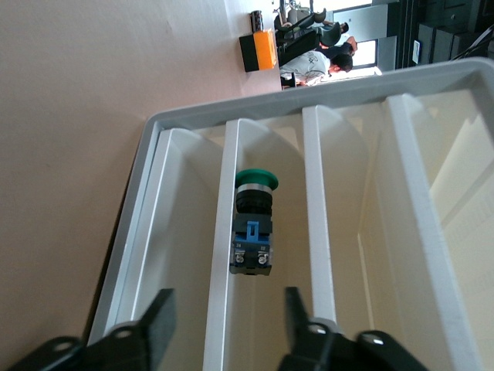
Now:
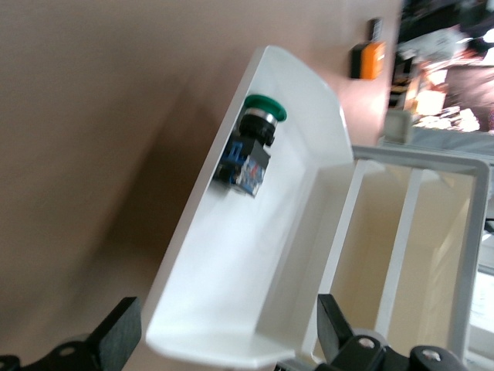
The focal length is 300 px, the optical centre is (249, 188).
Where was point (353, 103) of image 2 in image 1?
hidden
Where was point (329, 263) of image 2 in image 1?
[322, 288]
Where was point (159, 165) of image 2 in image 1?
out of view
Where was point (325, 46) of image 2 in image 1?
[209, 18]
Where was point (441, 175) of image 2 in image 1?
[426, 100]
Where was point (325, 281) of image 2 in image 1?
hidden
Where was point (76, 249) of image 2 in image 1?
out of view
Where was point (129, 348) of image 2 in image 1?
on the gripper
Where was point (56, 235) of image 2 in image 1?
out of view
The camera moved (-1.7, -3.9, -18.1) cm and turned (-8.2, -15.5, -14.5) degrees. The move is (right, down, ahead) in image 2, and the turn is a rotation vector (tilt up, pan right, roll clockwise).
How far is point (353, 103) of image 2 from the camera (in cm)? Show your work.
Match in image 1: hidden, so can't triangulate
Depth by eye: about 87.4 cm
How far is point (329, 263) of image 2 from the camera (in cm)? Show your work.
Match in image 1: (322, 288)
Lens distortion: small
Without the rotation = (322, 288) rotated by (8.2, 15.5, 14.5) degrees = (385, 276)
Disparity in x = 385 - 329 = 56 px
Pixels from centre = 385 - 249 = 136 px
Depth = (focal length * move right - pixels from centre * move ahead) / disparity = (300 * (-1.7) - 136 * (-18.1)) / 56 = (-510 - (-2461.6)) / 56 = 1951.6 / 56 = 34.9 cm
